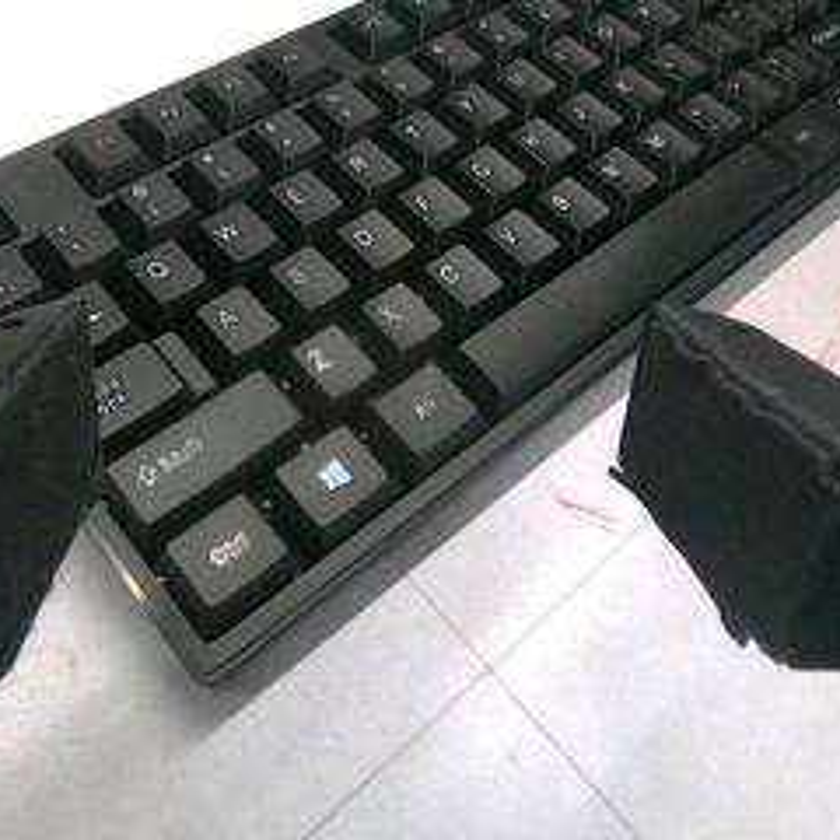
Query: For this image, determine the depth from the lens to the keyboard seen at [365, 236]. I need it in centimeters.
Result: About 16.9 cm.
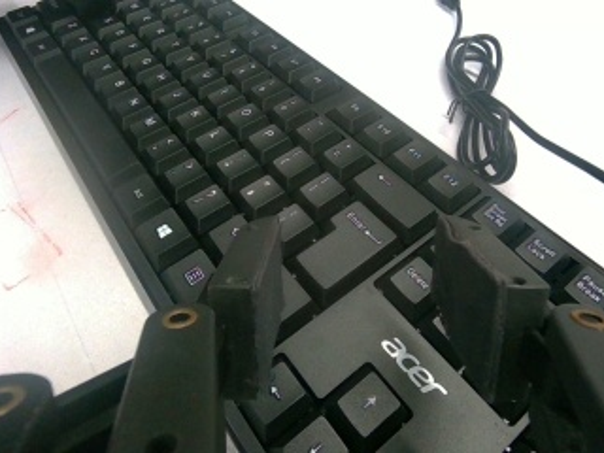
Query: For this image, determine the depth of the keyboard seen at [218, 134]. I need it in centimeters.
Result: About 18.0 cm.
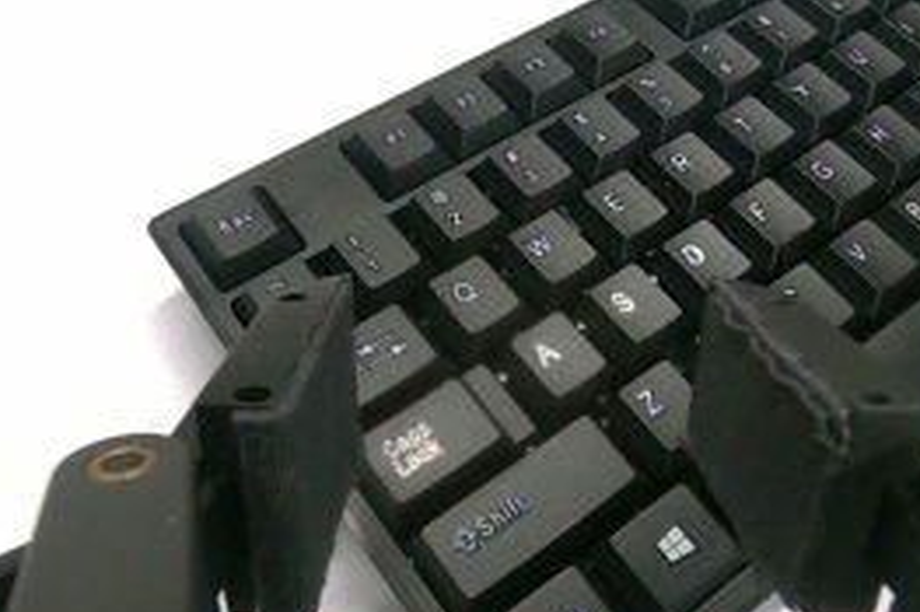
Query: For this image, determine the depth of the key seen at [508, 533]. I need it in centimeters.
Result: About 12.3 cm.
